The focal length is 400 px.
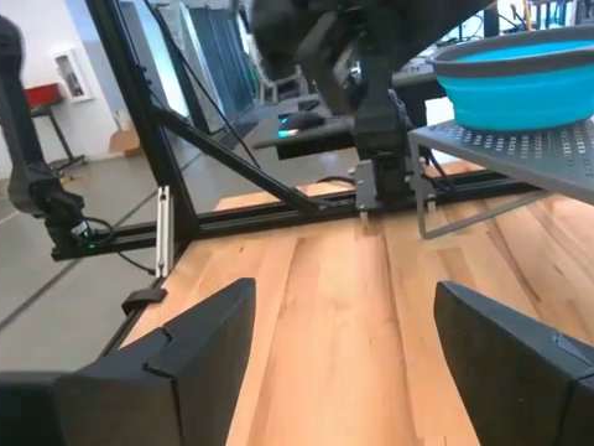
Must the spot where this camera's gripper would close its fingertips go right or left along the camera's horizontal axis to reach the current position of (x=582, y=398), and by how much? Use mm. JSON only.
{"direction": "right", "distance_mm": 25}

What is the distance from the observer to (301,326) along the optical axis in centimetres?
45.2

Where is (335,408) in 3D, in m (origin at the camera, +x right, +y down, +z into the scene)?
(0.034, 0.160, 0.344)

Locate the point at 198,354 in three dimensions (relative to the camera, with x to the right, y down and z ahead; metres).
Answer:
(-0.016, 0.022, 0.068)

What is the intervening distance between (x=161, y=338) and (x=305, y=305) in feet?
1.391

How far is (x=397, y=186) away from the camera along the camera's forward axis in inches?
25.21

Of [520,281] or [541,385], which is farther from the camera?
[520,281]

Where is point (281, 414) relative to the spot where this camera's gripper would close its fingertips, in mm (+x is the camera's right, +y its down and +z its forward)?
(-29, 150, 244)

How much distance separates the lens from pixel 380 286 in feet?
1.590

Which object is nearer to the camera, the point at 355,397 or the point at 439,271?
the point at 355,397

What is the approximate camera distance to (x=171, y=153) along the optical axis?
2.166ft

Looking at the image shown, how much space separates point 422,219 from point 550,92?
24.3 centimetres

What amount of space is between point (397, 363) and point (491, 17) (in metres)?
1.337

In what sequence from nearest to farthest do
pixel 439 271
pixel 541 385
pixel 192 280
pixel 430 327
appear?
pixel 541 385, pixel 430 327, pixel 439 271, pixel 192 280

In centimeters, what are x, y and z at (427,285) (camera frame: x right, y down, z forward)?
(15.4, 7.3, 46.4)

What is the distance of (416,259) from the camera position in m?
0.519

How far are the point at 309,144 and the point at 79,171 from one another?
531.5 cm

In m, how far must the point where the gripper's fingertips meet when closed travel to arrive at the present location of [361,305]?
0.366

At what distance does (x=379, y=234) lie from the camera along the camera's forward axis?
597mm

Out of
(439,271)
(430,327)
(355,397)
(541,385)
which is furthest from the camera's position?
(439,271)

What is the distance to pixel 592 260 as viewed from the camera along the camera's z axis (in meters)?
0.438

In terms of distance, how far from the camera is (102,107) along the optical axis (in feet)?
17.493

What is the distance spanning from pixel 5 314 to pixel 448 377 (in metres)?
2.834

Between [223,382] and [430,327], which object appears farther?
[430,327]

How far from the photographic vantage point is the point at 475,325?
0.082 m

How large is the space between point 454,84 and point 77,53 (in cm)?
569.3

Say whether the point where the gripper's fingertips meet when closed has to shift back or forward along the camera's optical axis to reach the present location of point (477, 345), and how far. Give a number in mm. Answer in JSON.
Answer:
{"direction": "back", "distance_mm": 27}
